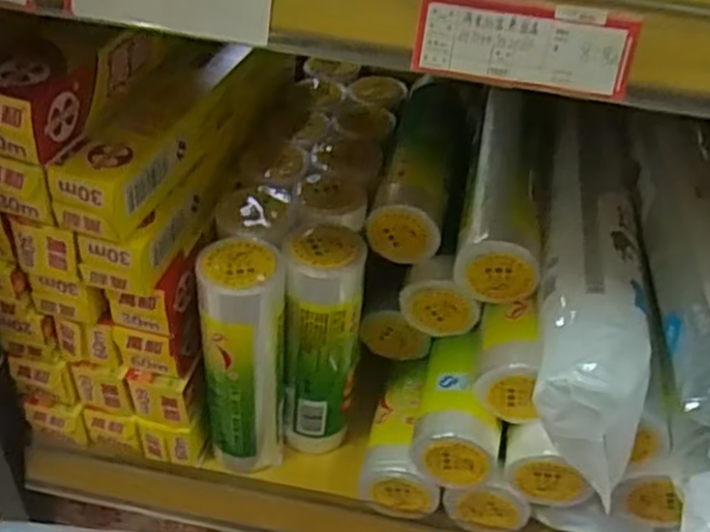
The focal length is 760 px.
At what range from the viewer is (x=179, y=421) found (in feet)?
1.914

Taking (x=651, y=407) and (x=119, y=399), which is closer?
(x=651, y=407)

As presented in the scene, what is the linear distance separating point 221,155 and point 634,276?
311mm

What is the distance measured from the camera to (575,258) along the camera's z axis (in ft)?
1.660

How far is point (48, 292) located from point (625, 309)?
388 mm

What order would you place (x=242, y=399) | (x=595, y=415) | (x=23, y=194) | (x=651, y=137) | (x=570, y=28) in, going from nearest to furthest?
(x=570, y=28), (x=595, y=415), (x=23, y=194), (x=242, y=399), (x=651, y=137)

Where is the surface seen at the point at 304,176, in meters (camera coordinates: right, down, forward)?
(-0.039, -0.069, 0.587)

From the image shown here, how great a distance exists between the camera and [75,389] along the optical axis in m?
0.589

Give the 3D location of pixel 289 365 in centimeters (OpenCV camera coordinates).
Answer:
(-4.9, 7.5, 57.5)

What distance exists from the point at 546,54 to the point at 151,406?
40.1 centimetres

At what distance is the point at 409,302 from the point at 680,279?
196mm

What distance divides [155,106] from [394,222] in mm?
188

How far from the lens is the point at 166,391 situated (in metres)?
0.568

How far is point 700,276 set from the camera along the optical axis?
46.3 cm

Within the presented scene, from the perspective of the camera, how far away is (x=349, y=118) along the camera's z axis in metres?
0.660

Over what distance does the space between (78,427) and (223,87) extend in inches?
11.54

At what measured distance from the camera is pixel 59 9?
1.159 ft

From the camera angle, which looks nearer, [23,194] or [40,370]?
[23,194]

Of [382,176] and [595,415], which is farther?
[382,176]

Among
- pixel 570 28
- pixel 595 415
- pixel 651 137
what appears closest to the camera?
pixel 570 28

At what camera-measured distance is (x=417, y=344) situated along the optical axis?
63.1 cm

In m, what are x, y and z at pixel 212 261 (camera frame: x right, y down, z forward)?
(-0.095, -0.003, 0.508)

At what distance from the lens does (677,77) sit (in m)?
0.660
